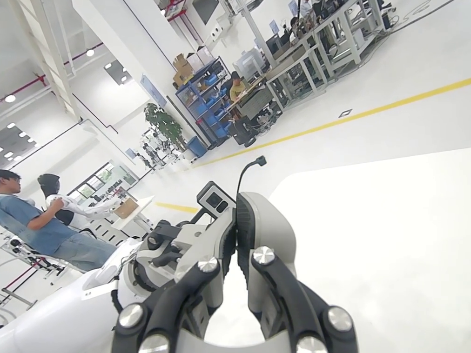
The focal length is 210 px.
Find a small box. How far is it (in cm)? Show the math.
Pixel: (129, 205)
Opposite edges: (117, 216), (134, 201)
Apparent size = sqrt((134 - 117)**2 + (216 - 201)**2) = 23 px
Actual size ~ 27.6 cm
Depth = focal length * actual size / apparent size = 210 * 27.6 / 23 = 252.0 cm
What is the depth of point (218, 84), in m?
4.446
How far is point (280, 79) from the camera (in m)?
3.790
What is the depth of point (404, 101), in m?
1.826
